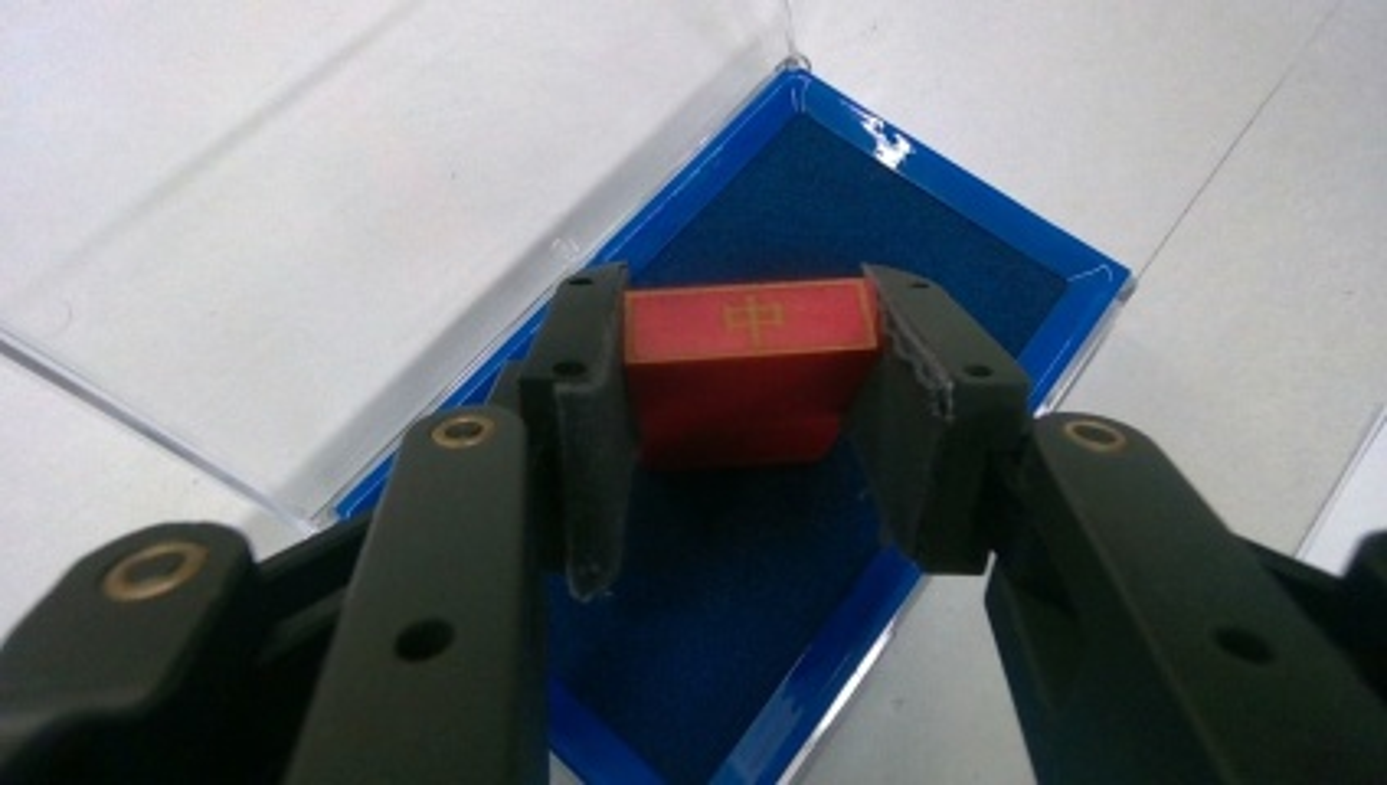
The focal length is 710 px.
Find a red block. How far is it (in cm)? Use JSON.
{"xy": [750, 371], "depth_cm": 8.5}
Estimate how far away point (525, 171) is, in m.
0.164
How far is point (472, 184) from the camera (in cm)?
16.2
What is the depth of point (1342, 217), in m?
0.161
